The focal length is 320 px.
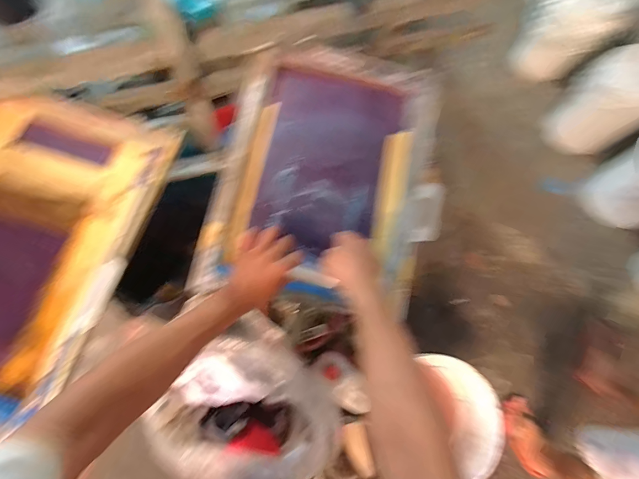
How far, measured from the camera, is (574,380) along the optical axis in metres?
1.291

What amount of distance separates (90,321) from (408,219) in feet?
1.924

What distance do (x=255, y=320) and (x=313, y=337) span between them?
19.0cm

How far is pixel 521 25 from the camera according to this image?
1.636m

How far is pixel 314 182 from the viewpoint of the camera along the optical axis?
673mm

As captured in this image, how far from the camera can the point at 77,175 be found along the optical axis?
2.030 feet

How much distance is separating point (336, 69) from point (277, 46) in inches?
5.33

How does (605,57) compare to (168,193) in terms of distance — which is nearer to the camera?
(168,193)

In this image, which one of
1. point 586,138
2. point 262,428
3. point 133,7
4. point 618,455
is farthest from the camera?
point 586,138

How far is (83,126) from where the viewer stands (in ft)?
2.105

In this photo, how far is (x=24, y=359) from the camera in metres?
0.524

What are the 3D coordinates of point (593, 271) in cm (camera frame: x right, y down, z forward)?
(130.6, 15.1, 152.5)

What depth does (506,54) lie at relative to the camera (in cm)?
173.7

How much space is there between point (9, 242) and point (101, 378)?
1.518 feet

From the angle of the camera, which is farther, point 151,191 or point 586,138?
point 586,138

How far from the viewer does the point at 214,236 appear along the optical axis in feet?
1.978

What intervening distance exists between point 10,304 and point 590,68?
222.9 centimetres

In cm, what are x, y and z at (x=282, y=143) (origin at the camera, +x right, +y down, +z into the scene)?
(-7.8, -20.4, 67.9)

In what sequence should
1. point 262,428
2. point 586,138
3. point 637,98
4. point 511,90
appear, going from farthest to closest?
point 511,90 → point 586,138 → point 637,98 → point 262,428

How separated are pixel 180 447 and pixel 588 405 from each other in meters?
1.393

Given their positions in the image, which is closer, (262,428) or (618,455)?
(618,455)

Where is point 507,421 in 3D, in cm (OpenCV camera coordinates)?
(69.5, 67.4, 118.3)

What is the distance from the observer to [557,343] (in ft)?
4.791
